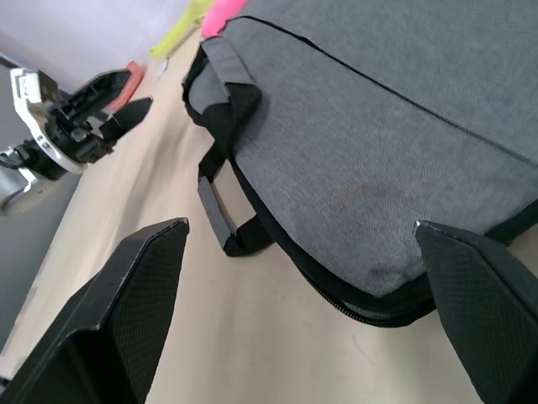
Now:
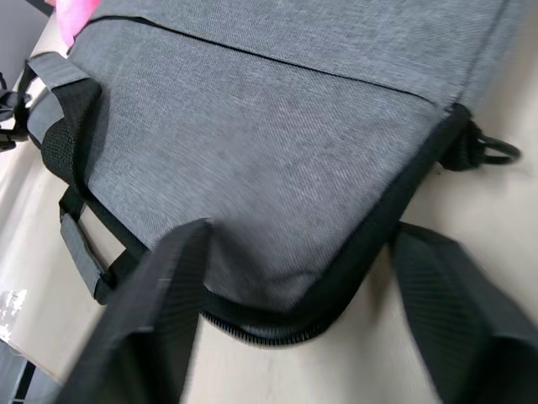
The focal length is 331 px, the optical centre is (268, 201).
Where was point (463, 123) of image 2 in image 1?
out of view
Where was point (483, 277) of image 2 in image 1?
on the gripper
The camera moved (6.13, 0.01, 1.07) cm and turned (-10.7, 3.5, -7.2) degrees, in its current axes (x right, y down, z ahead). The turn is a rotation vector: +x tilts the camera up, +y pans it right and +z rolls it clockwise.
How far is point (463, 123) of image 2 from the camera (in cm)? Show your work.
Same point in image 1: out of view, so can't triangulate
Estimated depth ≈ 9.0 cm
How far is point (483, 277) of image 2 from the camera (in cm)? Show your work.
Same point in image 1: it moves with the camera, so can't triangulate
Estimated depth ≈ 6.9 cm
